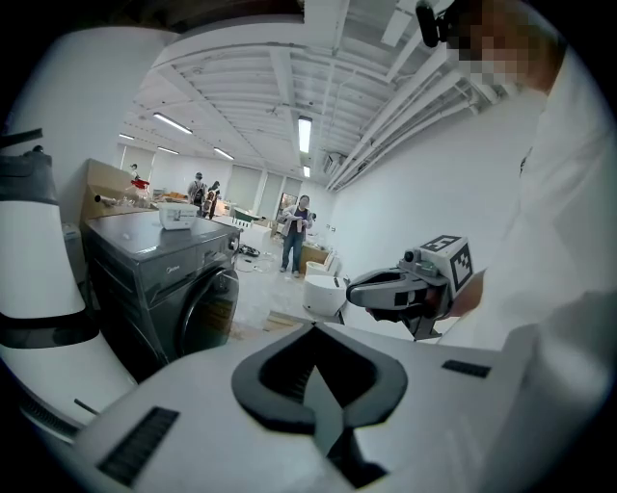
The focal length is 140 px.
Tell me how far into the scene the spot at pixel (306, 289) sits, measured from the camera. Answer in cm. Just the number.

206

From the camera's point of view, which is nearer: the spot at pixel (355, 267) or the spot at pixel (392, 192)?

spot at pixel (392, 192)

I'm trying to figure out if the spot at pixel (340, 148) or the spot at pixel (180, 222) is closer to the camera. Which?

spot at pixel (180, 222)

